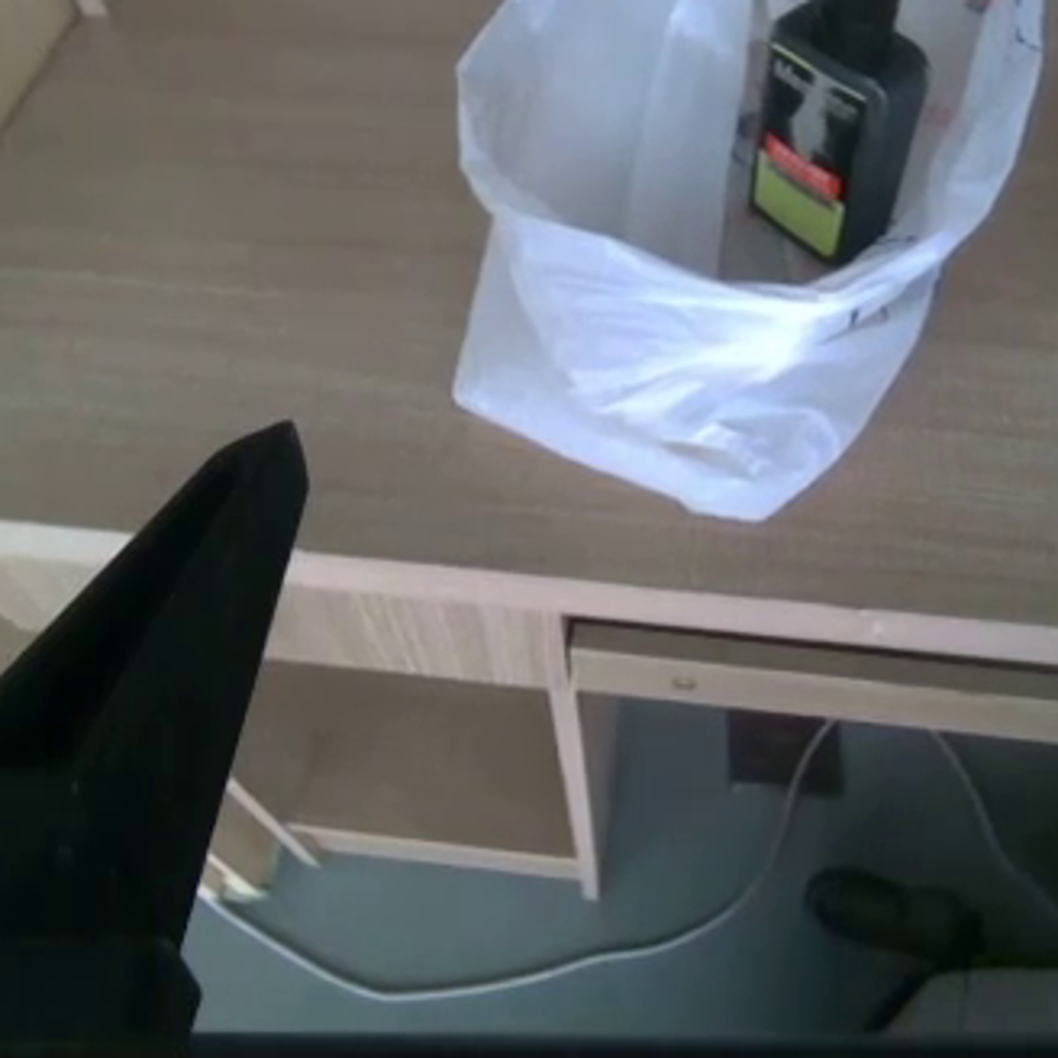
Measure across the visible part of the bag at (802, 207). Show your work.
Actual span: about 17.8 cm
Endpoints: (484, 204), (987, 209)
Span in the image = sqrt((987 - 484)^2 + (209 - 204)^2) = 503 px
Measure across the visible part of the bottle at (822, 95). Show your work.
Actual span: about 6.1 cm
Endpoints: (767, 86), (919, 111)
Span in the image = sqrt((919 - 767)^2 + (111 - 86)^2) = 154 px
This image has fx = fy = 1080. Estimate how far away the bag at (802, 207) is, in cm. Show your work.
Depth = focal length * actual span / span in the image = 1080 * 17.8 / 503 = 38.2 cm
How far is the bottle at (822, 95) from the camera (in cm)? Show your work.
Depth = focal length * actual span / span in the image = 1080 * 6.1 / 154 = 42.8 cm
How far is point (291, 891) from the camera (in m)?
0.995
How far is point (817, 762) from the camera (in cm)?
105.1
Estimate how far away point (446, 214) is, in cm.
49.6
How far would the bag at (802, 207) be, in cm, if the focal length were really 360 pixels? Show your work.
Depth = focal length * actual span / span in the image = 360 * 17.8 / 503 = 12.7 cm
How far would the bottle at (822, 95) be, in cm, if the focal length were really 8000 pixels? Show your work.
Depth = focal length * actual span / span in the image = 8000 * 6.1 / 154 = 316.9 cm
